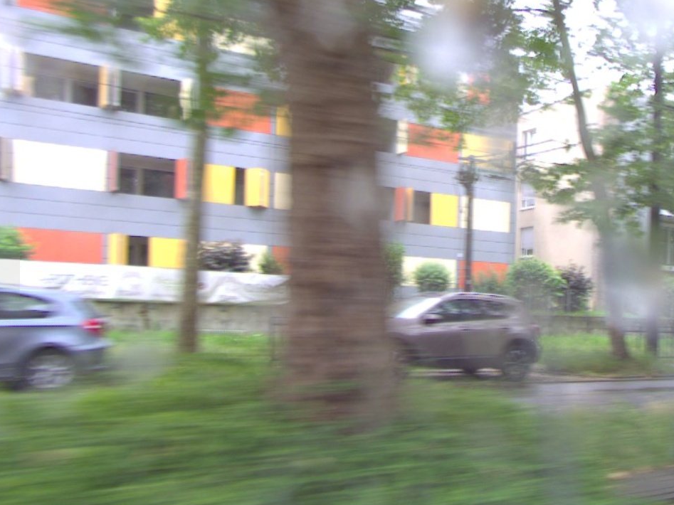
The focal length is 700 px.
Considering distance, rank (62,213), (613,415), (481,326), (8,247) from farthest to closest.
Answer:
(62,213)
(8,247)
(481,326)
(613,415)

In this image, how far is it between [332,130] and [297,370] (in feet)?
4.17

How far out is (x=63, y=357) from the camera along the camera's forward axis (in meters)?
10.4

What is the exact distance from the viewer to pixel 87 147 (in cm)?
2576

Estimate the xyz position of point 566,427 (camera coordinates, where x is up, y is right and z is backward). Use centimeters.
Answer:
(-131, 180, -525)

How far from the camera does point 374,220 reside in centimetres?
400

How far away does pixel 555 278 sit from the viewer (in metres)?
29.0

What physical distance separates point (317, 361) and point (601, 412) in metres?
4.33

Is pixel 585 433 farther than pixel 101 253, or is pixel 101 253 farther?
pixel 101 253

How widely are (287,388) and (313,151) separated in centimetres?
127

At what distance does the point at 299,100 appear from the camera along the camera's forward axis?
3978 millimetres

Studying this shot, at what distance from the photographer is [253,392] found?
3903 mm

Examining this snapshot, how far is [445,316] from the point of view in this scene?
12.4 meters

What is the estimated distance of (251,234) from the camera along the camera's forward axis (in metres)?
27.8

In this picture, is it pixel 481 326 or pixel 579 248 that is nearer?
pixel 481 326

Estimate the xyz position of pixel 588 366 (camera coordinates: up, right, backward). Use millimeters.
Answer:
(-2297, 5317, -14129)

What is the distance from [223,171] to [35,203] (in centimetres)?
637

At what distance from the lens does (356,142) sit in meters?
3.97

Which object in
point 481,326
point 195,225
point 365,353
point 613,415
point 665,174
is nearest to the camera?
point 365,353

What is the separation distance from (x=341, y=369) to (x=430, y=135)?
271cm

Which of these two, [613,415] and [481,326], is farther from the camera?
[481,326]

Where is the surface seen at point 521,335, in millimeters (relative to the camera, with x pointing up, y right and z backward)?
(-1534, 3603, -13288)

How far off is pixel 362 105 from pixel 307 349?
1337 millimetres
